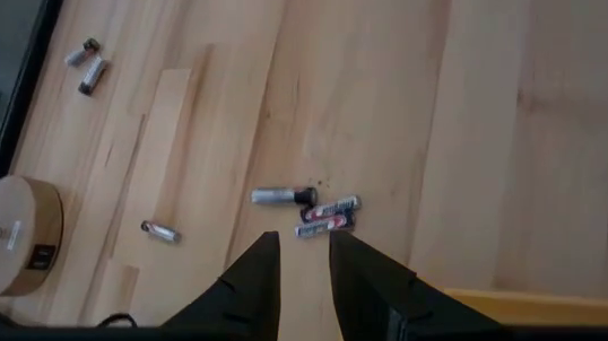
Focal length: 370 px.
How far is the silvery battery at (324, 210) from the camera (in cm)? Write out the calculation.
Actual size: about 4.4 cm
Edges: (302, 216), (361, 200)
Apparent size = sqrt((361 - 302)^2 + (216 - 200)^2) = 61 px
Depth = focal length * actual size / apparent size = 370 * 4.4 / 61 = 26.7 cm
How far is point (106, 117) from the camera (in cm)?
41.9
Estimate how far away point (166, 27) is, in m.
0.403
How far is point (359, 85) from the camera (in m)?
0.277
